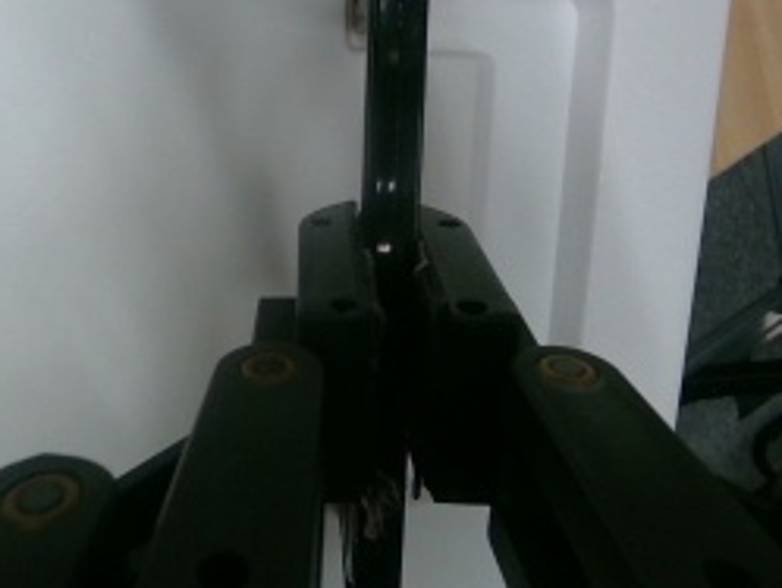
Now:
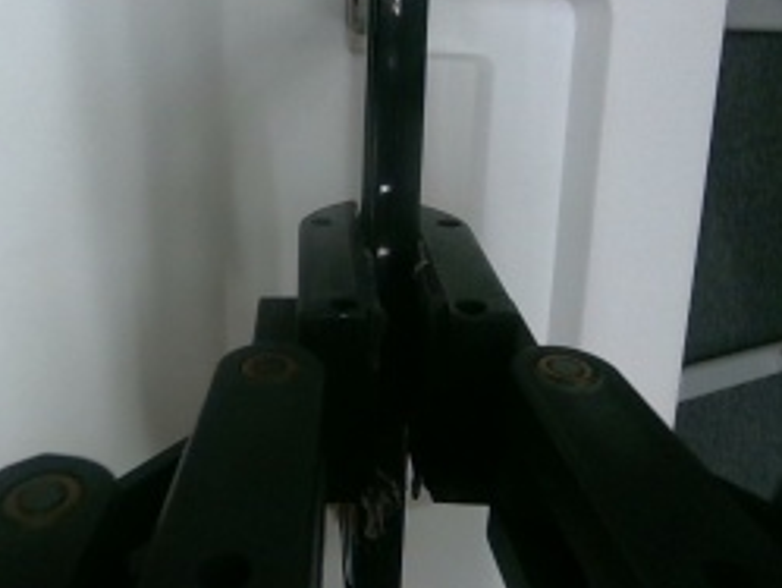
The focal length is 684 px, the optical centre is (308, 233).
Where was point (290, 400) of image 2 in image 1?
on the gripper
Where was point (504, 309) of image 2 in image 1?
on the gripper
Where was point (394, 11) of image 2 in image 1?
moved
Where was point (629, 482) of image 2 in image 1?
on the gripper
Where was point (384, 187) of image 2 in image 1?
moved
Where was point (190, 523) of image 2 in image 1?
on the gripper
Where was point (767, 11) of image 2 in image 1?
out of view
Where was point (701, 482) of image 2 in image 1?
on the gripper
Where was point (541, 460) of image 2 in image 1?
on the gripper
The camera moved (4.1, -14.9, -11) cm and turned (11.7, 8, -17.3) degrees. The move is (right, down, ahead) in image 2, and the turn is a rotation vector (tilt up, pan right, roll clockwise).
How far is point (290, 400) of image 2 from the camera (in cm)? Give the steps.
Same point in image 1: it moves with the camera, so can't triangulate
Depth by eye ≈ 6.9 cm
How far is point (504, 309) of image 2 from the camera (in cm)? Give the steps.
Same point in image 1: it moves with the camera, so can't triangulate
Depth by eye ≈ 8.0 cm
